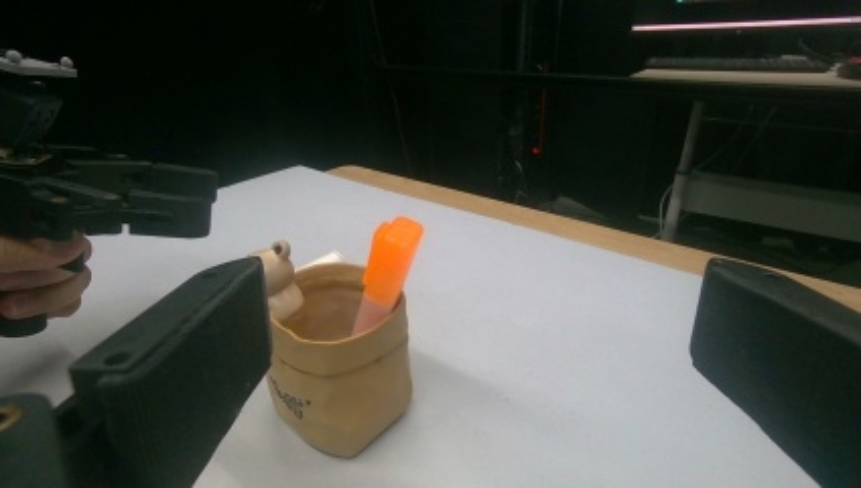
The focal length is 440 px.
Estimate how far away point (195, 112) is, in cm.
108.5
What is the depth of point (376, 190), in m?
0.610
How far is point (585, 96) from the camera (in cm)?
182.7
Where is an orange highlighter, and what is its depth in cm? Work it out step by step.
Position in the image: (399, 232)
Endpoints: (365, 270), (403, 284)
Size in pixels = sqrt((403 - 365)**2 + (284 - 270)**2) = 40 px
Actual size ~ 1.9 cm
Distance from the camera = focal length * actual size / size in pixels = 440 * 1.9 / 40 = 20.9 cm
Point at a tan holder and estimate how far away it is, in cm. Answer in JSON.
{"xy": [340, 381], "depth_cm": 20.6}
